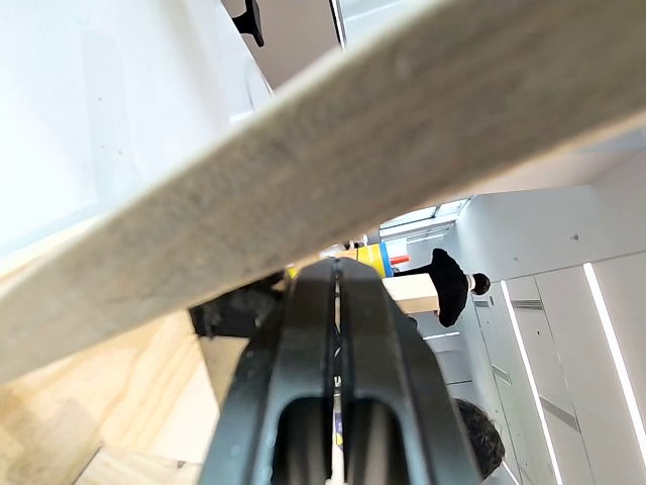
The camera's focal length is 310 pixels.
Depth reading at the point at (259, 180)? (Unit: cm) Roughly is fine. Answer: 5 centimeters
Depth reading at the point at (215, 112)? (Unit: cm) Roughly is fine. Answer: 35 centimeters
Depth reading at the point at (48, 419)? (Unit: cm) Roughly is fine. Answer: 14 centimeters
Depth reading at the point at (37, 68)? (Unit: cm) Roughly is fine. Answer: 16 centimeters
